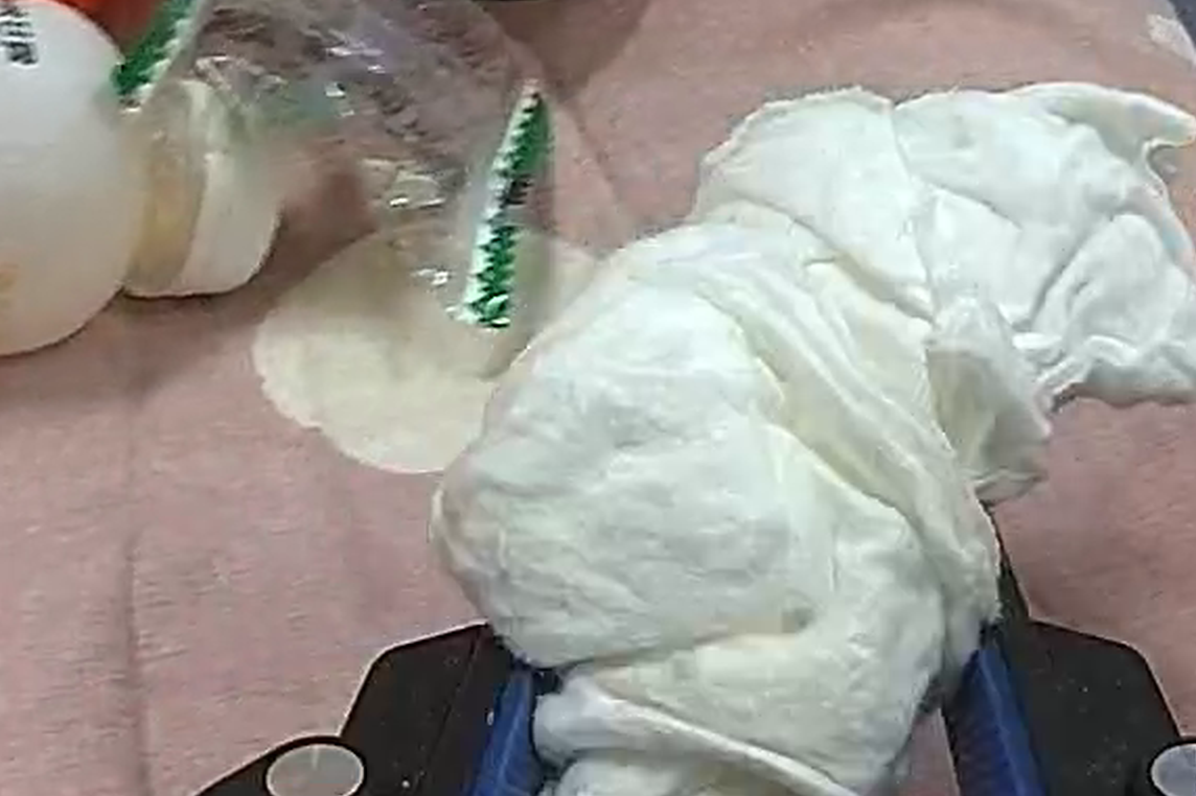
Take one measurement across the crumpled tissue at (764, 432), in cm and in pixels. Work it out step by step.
Physical size: about 4.3 cm
Edge pixels: (592, 271), (980, 635)
Size in the image = sqrt((980 - 592)^2 + (635 - 271)^2) = 532 px
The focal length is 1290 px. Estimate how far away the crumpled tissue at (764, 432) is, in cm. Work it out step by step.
Distance from the camera = focal length * physical size / size in the image = 1290 * 4.3 / 532 = 10.4 cm
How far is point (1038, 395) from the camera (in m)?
0.102
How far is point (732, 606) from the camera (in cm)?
9.0
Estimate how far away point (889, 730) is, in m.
0.091
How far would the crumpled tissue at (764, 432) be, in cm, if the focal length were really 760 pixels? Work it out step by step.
Distance from the camera = focal length * physical size / size in the image = 760 * 4.3 / 532 = 6.1 cm
